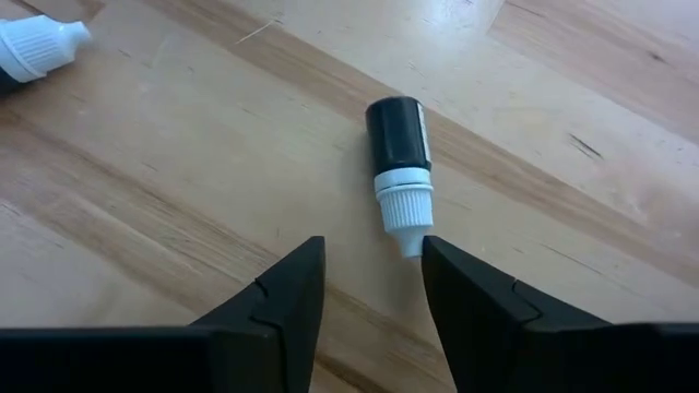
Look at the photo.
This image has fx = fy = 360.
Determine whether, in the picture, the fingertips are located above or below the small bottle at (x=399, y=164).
below

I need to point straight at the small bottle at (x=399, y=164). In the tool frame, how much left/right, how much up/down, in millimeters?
right 5 mm and up 28 mm

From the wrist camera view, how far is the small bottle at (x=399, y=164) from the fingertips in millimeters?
29 mm

